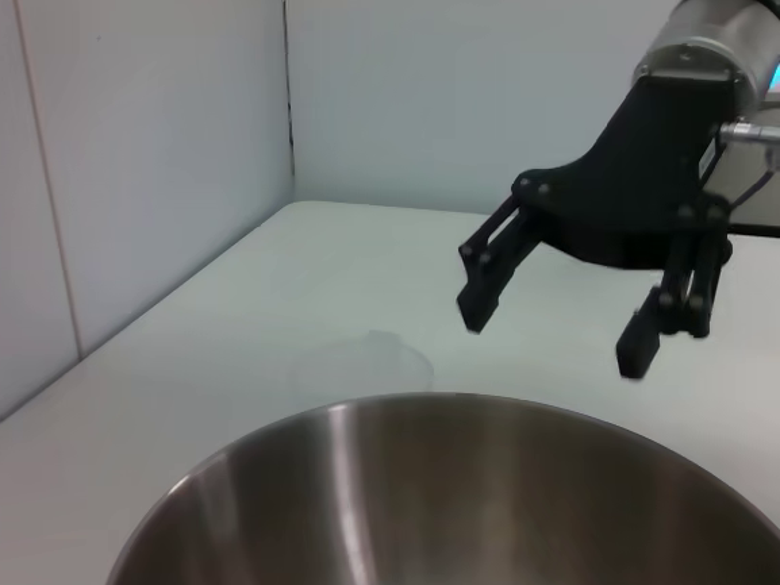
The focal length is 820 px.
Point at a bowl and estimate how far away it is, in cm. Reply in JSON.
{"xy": [430, 504], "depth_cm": 34.1}
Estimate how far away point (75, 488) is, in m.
0.437
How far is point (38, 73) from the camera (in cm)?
48.4
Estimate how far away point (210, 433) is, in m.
0.478
